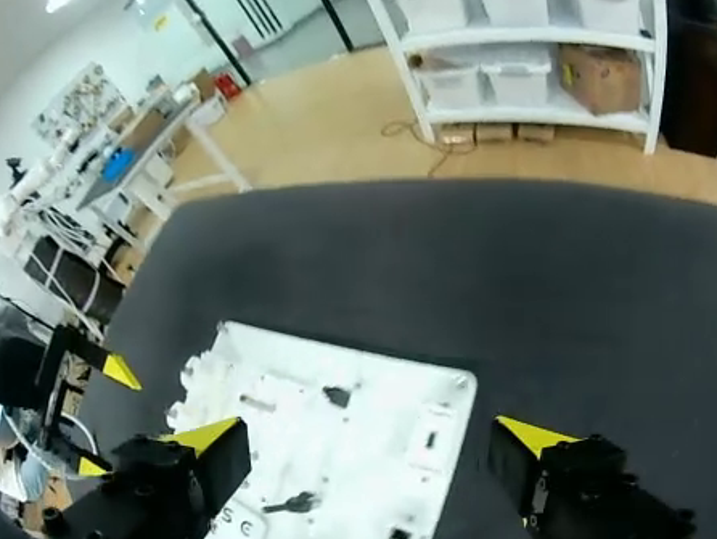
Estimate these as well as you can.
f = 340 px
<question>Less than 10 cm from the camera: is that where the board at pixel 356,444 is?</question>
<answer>no</answer>
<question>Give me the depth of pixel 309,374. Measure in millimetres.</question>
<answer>~300 mm</answer>
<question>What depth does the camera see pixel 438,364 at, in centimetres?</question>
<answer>~26.0 cm</answer>
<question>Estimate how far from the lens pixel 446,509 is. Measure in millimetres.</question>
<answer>~193 mm</answer>
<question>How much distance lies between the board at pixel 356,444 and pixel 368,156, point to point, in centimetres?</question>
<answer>~161.4 cm</answer>
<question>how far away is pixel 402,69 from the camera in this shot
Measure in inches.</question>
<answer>~49.8 in</answer>
